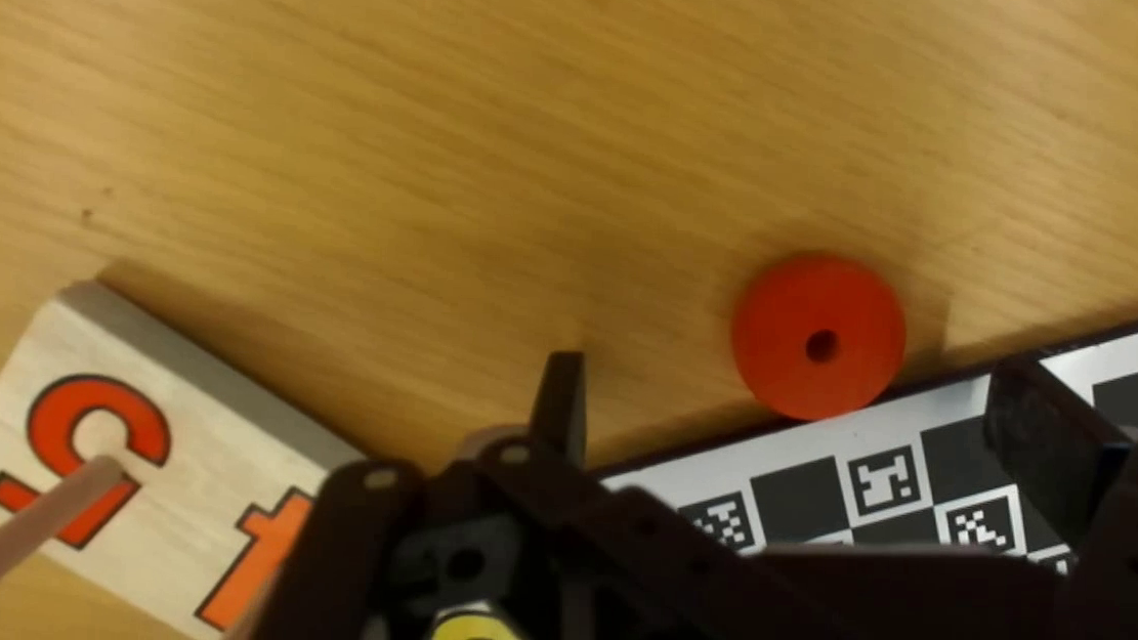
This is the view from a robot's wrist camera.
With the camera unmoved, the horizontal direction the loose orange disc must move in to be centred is left.
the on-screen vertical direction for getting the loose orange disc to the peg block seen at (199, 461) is down
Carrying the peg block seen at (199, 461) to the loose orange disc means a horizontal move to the right in the frame.
